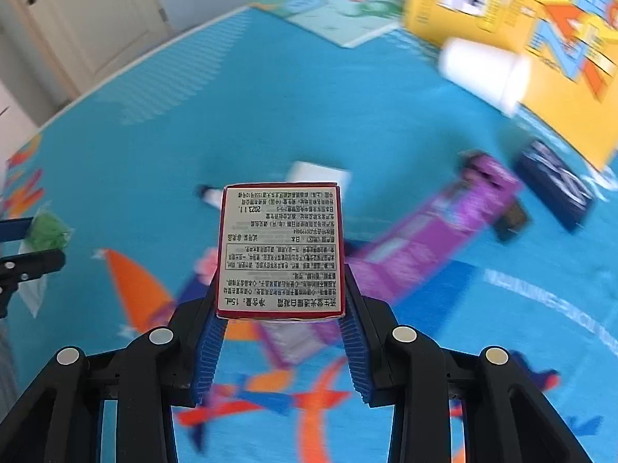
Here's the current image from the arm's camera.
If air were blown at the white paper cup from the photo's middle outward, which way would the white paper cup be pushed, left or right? right
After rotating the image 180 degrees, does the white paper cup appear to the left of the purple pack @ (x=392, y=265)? yes
